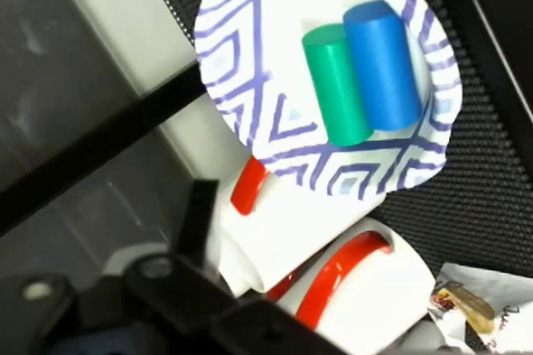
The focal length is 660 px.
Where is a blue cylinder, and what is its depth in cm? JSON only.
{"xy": [382, 69], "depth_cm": 31.4}
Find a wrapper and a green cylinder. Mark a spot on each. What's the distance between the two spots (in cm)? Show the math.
Wrapper: pixel (509, 306), depth ~ 38.5 cm
Green cylinder: pixel (336, 86), depth ~ 33.2 cm
Difference in the image plane ~ 16.3 cm
Depth difference = 38.5 - 33.2 = 5.3 cm
Straight-line distance = sqrt(difference in the image plane**2 + depth difference**2) = sqrt(16.3**2 + 5.3**2) = 17.1 cm
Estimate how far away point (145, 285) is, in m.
0.110
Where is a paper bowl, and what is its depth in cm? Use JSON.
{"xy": [275, 18], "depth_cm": 35.3}
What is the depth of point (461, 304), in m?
0.405
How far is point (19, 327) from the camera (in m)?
0.098
